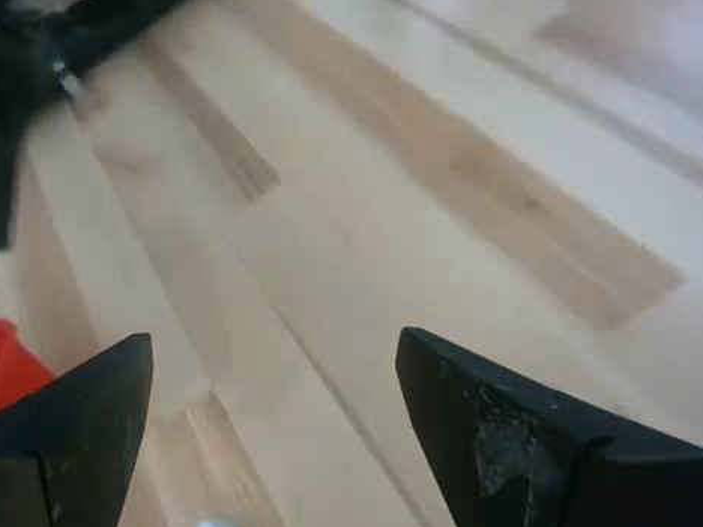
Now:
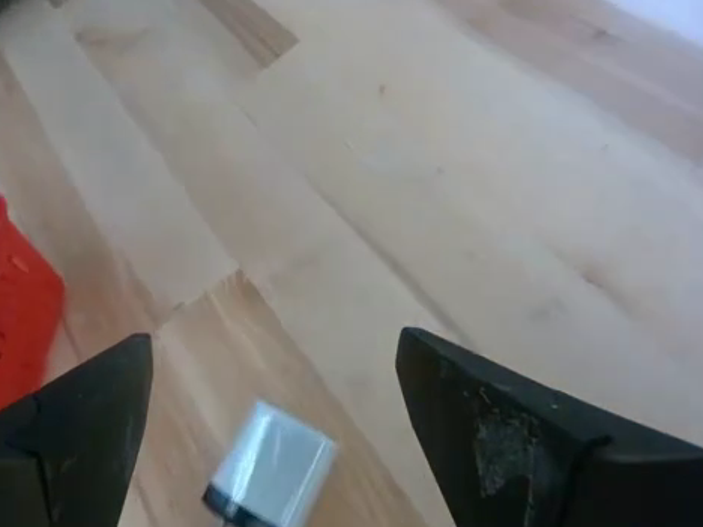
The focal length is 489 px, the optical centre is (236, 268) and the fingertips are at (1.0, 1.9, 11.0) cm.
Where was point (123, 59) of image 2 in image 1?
[135, 180]
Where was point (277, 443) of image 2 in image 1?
out of view
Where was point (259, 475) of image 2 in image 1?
out of view
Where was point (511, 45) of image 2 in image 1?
[456, 206]
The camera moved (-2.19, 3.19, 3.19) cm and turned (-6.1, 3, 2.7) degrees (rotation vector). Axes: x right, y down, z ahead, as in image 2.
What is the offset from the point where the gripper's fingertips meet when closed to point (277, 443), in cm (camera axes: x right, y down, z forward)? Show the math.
Match in image 1: out of view, so can't triangulate
Depth by eye ≈ 13.9 cm
Right of the camera = (x − centre x) × depth ÷ focal length = (277 − 236) × 13.9 ÷ 489 = 1.2 cm
Down from the camera = (y − centre y) × depth ÷ focal length = (443 − 268) × 13.9 ÷ 489 = 5.0 cm
From the fingertips = (right, down, depth) − fingertips = (1.2, 5.0, 13.9) − (1.0, 1.9, 11.0) = (0.2, 3.1, 2.9) cm
If I closed now, would that point be between the fingertips? no
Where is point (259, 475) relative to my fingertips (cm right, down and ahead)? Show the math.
Match in image 1: out of view, so can't triangulate
Depth by eye ≈ 13.6 cm
Right of the camera = (x − centre x) × depth ÷ focal length = (259 − 236) × 13.6 ÷ 489 = 0.6 cm
Down from the camera = (y − centre y) × depth ÷ focal length = (475 − 268) × 13.6 ÷ 489 = 5.8 cm
From the fingertips = (right, down, depth) − fingertips = (0.6, 5.8, 13.6) − (1.0, 1.9, 11.0) = (-0.4, 3.9, 2.6) cm
If I closed now, would that point be between the fingertips? no
